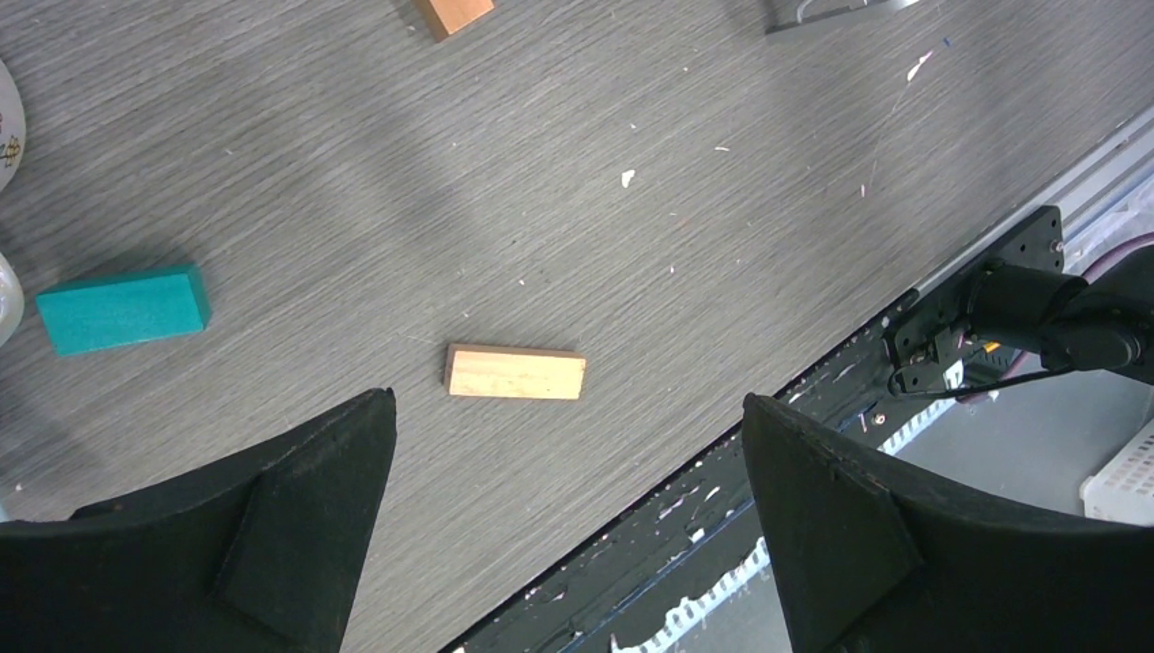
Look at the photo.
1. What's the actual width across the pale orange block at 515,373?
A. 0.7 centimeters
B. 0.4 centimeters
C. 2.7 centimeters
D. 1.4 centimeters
C.
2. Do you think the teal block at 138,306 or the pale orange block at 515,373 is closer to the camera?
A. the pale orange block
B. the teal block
B.
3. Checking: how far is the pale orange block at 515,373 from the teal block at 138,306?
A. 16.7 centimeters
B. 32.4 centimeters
A.
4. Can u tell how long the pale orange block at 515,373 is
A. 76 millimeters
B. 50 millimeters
A.
